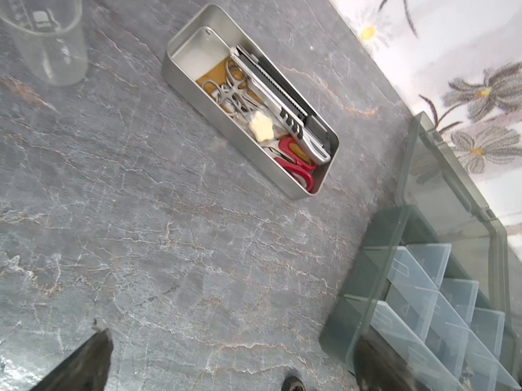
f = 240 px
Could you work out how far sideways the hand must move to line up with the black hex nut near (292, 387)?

6.2 cm to the right

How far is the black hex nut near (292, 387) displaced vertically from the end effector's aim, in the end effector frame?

17.1 cm down

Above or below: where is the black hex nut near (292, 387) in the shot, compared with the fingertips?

below

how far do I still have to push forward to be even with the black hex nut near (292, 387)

approximately 7.7 cm

